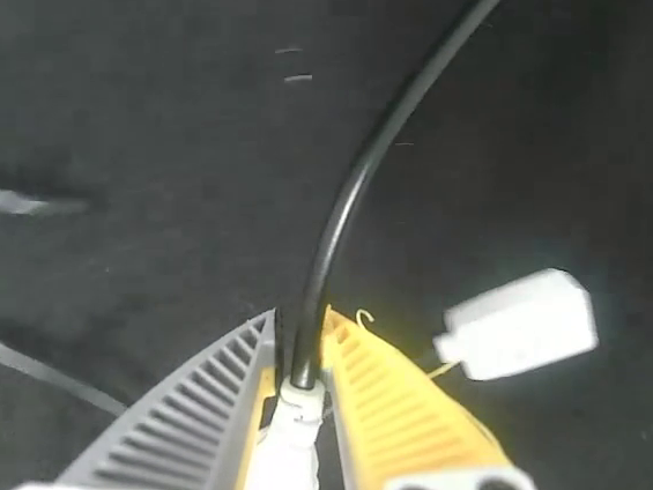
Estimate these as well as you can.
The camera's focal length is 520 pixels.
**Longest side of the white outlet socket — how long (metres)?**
It's 0.066 m long.

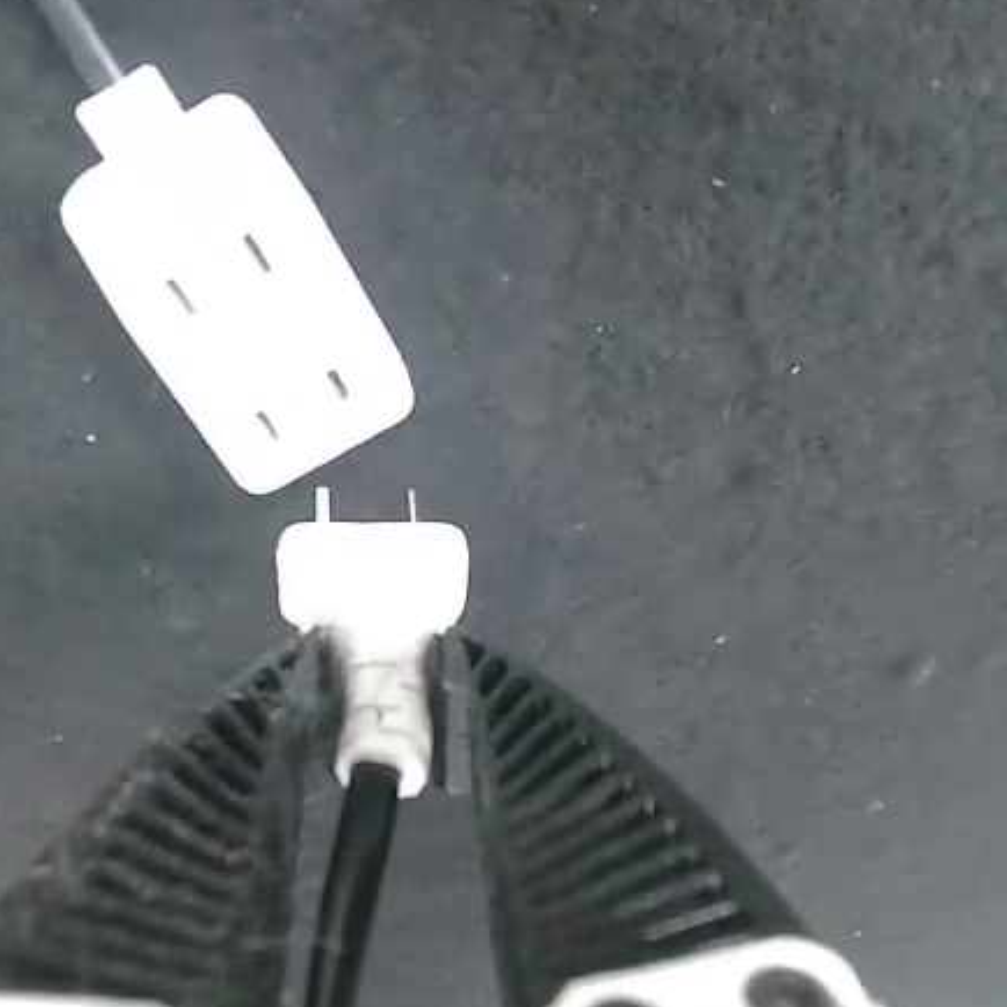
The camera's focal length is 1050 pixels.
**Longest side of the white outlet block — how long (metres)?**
It's 0.058 m long.

